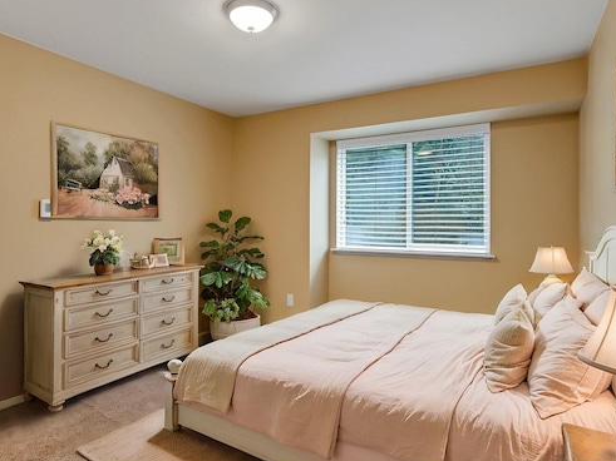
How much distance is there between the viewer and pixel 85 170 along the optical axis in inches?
121

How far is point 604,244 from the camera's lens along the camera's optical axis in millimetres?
2055

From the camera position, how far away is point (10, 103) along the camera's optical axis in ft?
8.63

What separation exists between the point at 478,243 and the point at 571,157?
1.01 metres

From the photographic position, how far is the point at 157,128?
3.66m

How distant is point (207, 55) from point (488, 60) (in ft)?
6.88

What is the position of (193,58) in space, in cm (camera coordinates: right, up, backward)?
(-86, 129, -296)

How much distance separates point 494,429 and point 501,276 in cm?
241

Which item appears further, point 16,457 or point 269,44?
point 269,44

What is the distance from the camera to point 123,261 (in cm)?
334

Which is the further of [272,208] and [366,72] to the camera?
[272,208]

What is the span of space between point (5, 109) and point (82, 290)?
4.31ft

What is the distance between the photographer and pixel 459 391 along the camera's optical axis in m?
1.60

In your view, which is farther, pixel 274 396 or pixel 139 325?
pixel 139 325

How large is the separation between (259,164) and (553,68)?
2.84 meters

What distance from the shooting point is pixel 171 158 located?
3.80 m

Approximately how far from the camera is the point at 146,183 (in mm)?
3526

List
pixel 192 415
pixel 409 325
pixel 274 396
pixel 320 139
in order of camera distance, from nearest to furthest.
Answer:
pixel 274 396
pixel 192 415
pixel 409 325
pixel 320 139

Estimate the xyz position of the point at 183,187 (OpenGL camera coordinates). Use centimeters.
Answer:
(-126, 44, -395)

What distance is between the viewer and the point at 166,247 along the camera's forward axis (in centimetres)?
365

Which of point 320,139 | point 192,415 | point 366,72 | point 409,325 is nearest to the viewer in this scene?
point 192,415

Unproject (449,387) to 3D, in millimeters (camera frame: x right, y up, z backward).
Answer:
(591, -659, -1638)

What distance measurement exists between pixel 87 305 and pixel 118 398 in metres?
0.71
